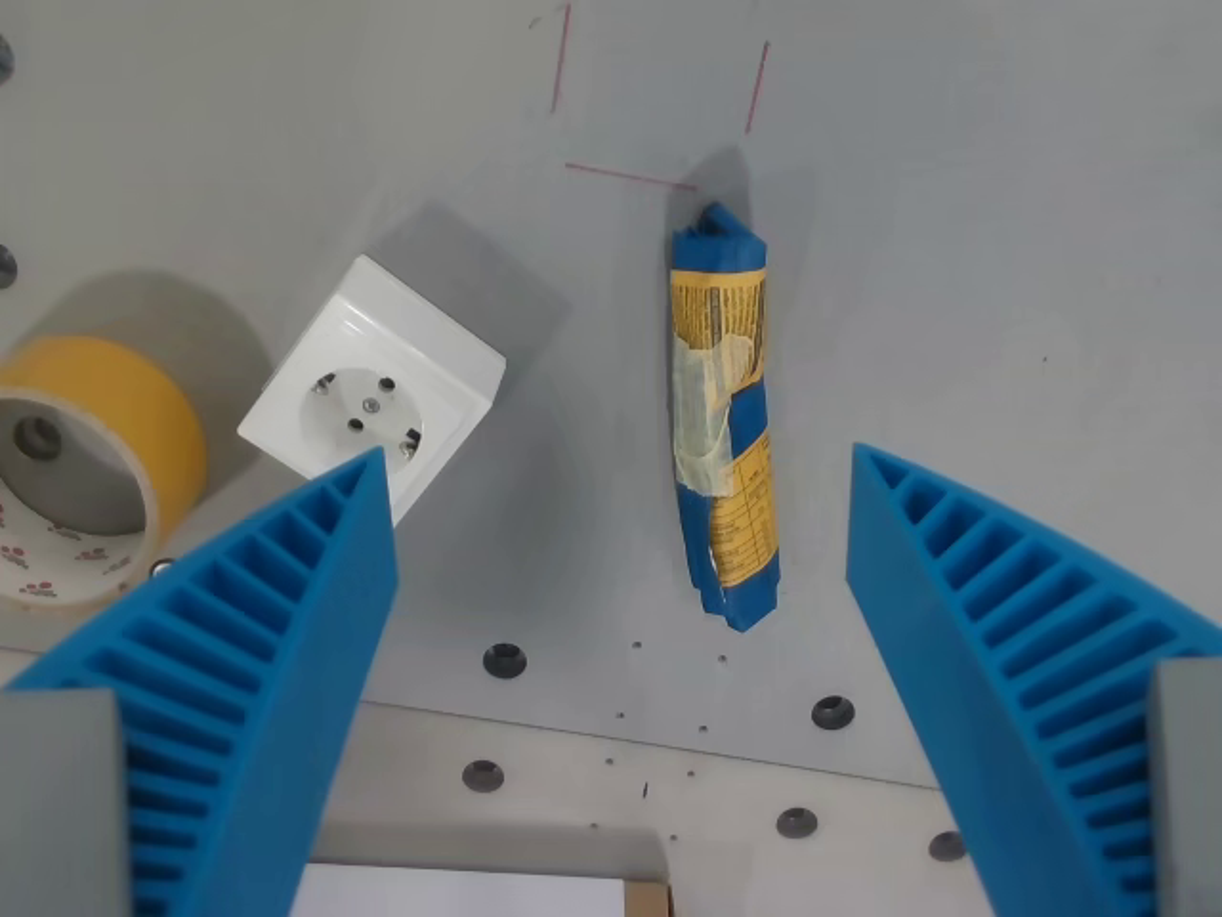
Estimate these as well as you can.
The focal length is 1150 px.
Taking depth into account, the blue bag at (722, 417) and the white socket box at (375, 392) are 5 inches apart.
